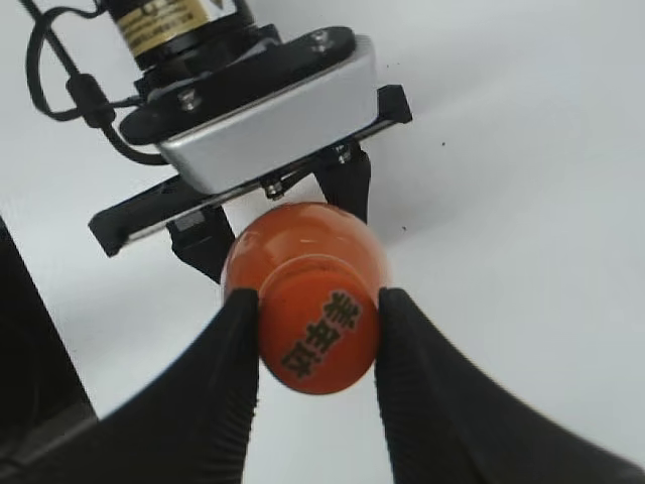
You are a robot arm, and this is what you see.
From this vantage point, how far off is the cap at 317,337? Tell me briefly.
=> 11.0 cm or so.
Going by depth from the camera, is the point at 506,468 the nearer one relative to the point at 216,383?
=> Yes
From this vantage point, how far off is the point at 466,437? Tell me briefly.
=> Its depth is about 6.4 cm.
